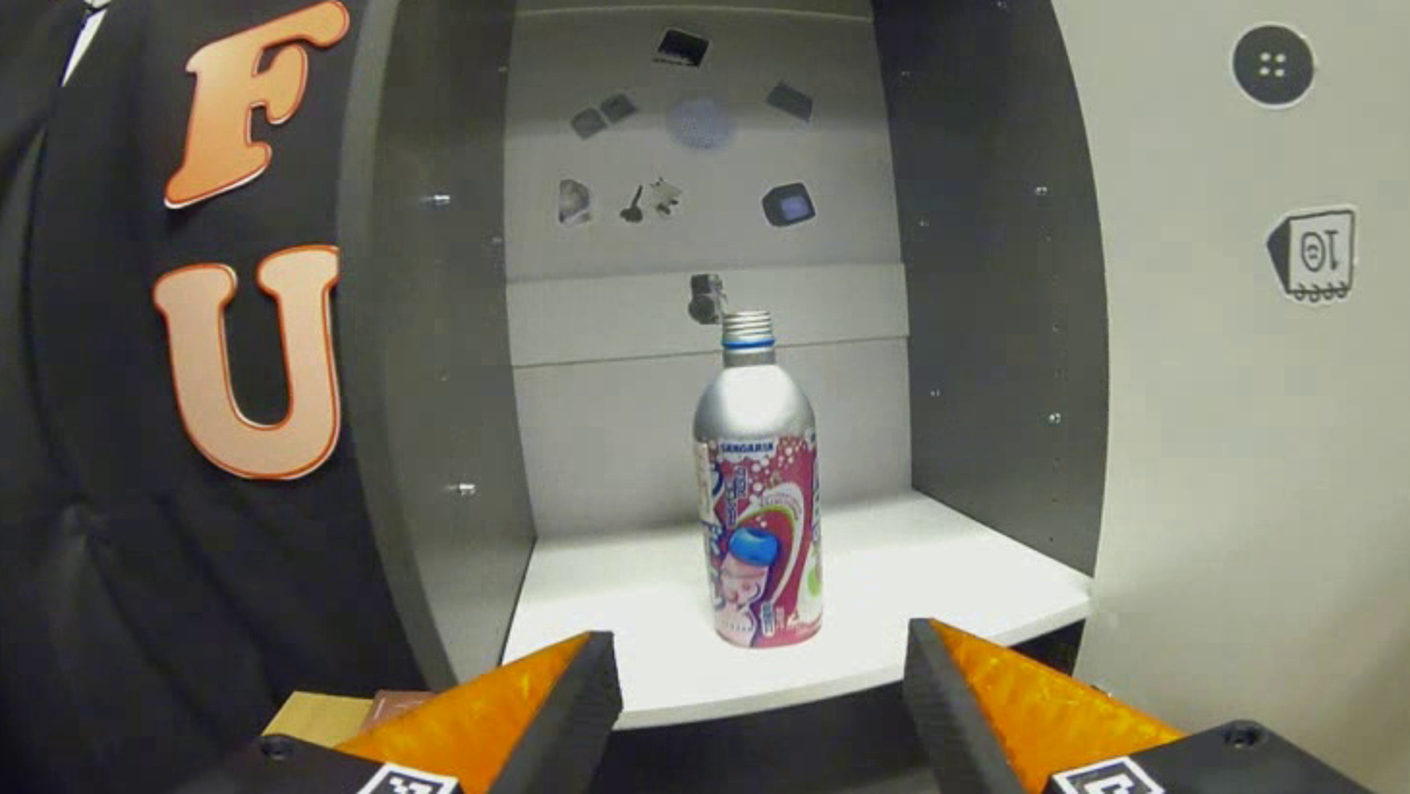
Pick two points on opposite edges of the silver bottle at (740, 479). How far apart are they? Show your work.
Real size ≈ 6.0 cm
Edge pixels: (697, 481), (817, 478)
Apparent size = √((817 − 697)² + (481 − 478)²) = 120 px
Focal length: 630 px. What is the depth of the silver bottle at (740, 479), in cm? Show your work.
Depth = focal length × real size ÷ apparent size = 630 × 6.0 ÷ 120 = 31.5 cm
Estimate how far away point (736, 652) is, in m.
0.32
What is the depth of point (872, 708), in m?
0.50
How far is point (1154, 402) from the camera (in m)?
0.28
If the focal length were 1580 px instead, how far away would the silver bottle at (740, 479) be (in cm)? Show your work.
Depth = focal length × real size ÷ apparent size = 1580 × 6.0 ÷ 120 = 79.0 cm
